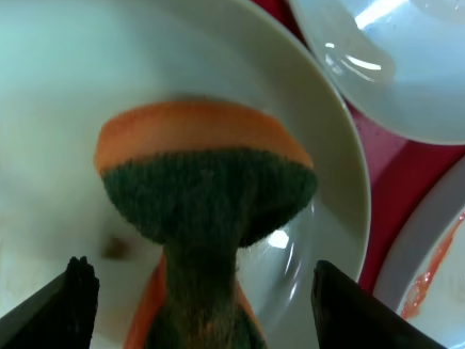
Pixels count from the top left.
The horizontal and vertical correction to target the orange-and-green scouring sponge is 1 millimeter right and 38 millimeters up.
With respect to the fingers, the plate at x=15, y=50 is located on the left.
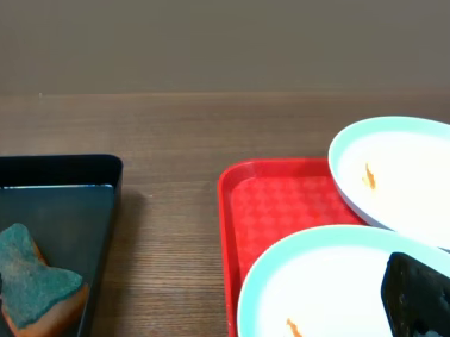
With respect to the fingers, the plate at x=432, y=183 is located on the right.
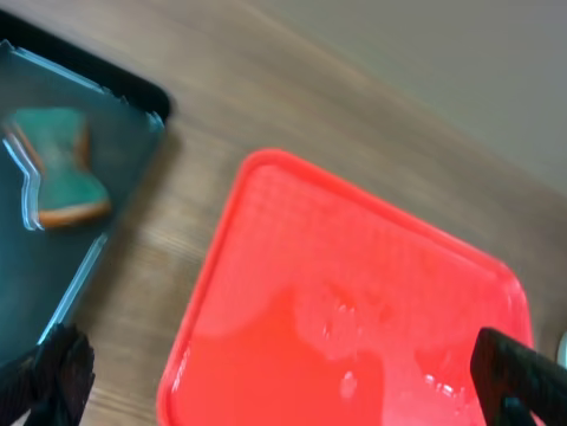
With respect to the fingers, the red tray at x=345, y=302 is located on the right.
